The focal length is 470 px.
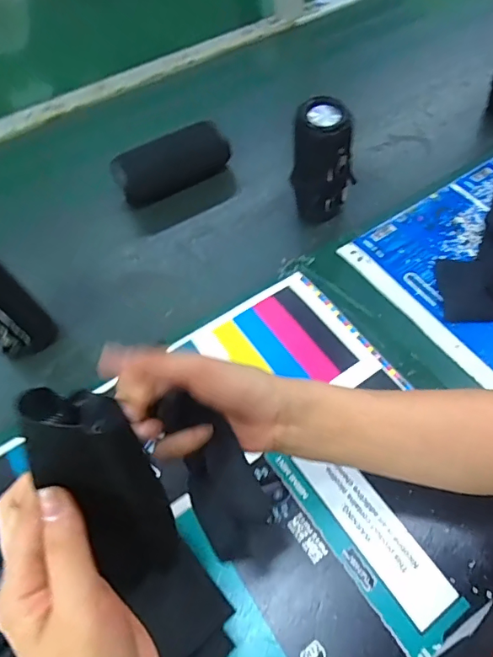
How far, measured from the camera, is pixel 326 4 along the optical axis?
35.39 inches

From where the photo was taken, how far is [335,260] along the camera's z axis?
0.561m

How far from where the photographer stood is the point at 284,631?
0.373 m

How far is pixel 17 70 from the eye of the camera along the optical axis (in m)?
1.235

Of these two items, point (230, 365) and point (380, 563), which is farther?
point (380, 563)

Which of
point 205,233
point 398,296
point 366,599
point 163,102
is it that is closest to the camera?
point 366,599

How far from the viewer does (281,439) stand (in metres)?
0.339

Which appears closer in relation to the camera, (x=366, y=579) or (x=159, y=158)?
(x=366, y=579)

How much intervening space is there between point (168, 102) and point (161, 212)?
262 millimetres

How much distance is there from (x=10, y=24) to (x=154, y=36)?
336 mm

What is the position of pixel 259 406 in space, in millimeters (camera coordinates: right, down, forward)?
(11, 54, 333)

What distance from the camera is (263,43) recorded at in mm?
838

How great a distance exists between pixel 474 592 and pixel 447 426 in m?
0.142

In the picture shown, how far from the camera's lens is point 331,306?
20.62 inches

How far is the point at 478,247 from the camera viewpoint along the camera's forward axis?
21.44 inches

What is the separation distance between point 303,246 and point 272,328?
0.151 metres

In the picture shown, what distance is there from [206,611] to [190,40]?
1.257 meters

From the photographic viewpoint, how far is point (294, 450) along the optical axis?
344 millimetres

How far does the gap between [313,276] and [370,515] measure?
0.268 meters

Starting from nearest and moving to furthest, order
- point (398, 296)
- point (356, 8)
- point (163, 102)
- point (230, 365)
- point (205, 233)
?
1. point (230, 365)
2. point (398, 296)
3. point (205, 233)
4. point (163, 102)
5. point (356, 8)

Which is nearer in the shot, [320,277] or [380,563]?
[380,563]

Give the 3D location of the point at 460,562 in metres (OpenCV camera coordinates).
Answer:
(0.175, 0.190, 0.372)

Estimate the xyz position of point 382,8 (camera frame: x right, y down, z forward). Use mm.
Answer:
(258, -602, 863)
